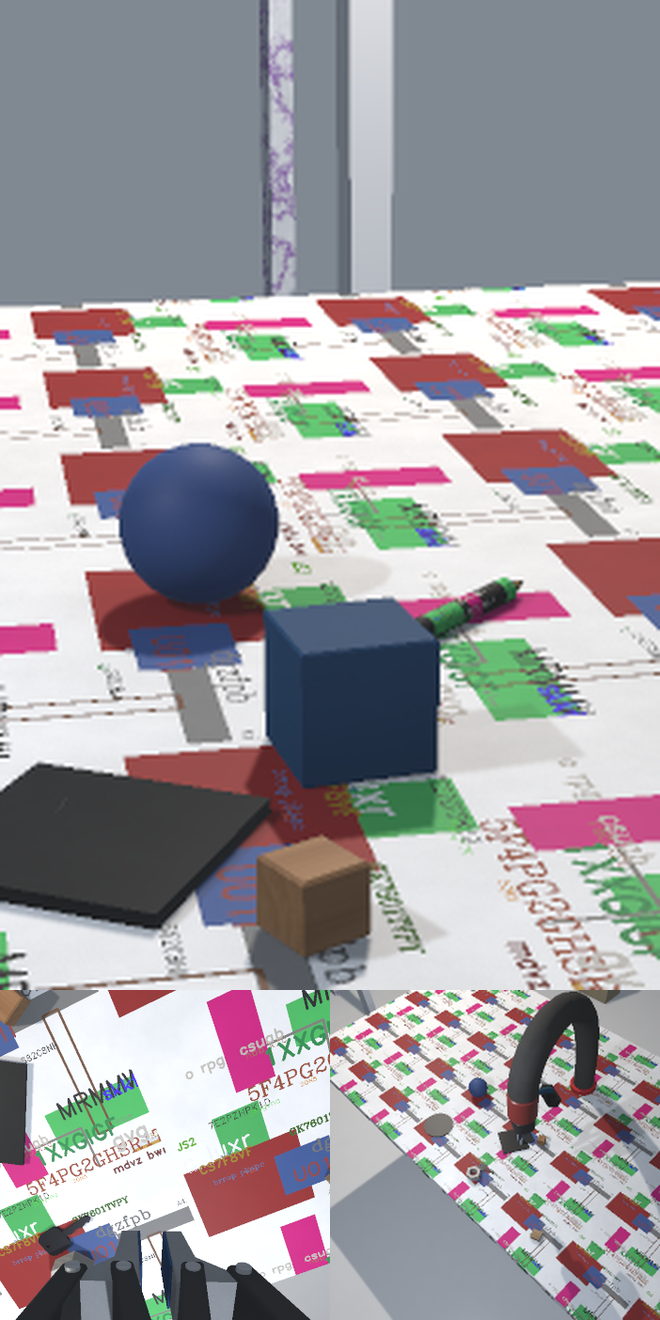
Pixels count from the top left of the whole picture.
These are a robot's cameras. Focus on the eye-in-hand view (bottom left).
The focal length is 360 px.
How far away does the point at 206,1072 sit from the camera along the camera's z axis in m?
0.300

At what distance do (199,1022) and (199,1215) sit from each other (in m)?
0.165

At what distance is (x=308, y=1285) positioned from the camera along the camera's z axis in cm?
127.8

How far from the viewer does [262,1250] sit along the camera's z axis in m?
0.351

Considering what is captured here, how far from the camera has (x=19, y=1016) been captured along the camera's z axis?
0.270 metres

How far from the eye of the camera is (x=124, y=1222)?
329 mm

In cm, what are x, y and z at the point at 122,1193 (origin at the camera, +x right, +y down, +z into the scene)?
(-3.9, 3.5, 32.1)

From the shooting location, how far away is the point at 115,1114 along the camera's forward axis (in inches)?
11.86

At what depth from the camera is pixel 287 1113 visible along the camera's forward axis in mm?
316

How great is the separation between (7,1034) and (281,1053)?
217mm

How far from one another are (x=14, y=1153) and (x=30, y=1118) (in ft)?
0.109

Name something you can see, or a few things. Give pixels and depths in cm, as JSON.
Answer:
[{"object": "key", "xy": [60, 1236], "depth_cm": 32.3}, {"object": "cube", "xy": [4, 1000], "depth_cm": 24.9}]

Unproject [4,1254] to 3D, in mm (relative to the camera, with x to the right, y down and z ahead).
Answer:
(-156, 97, 326)

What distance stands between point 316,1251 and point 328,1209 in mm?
45

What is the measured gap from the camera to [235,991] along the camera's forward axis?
0.286m
